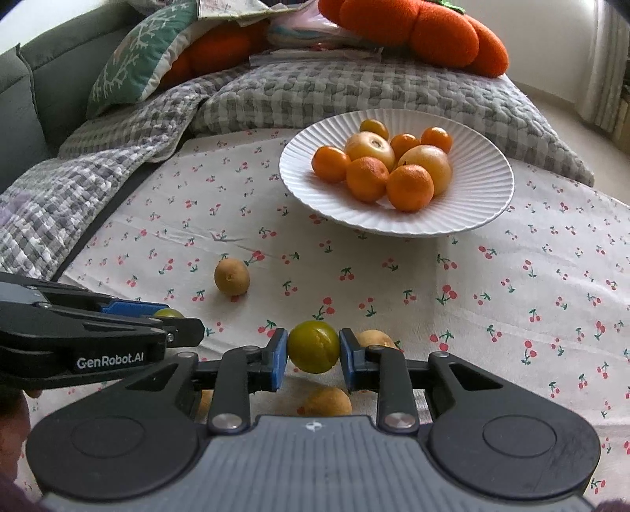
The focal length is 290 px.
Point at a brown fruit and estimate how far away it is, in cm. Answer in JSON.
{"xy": [231, 276], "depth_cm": 20.6}
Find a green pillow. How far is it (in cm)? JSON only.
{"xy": [138, 59], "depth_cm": 37.2}
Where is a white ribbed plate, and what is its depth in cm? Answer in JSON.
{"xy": [484, 173], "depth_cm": 22.5}
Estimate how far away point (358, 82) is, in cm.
33.6
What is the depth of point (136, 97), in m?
0.394
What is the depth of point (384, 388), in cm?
7.1
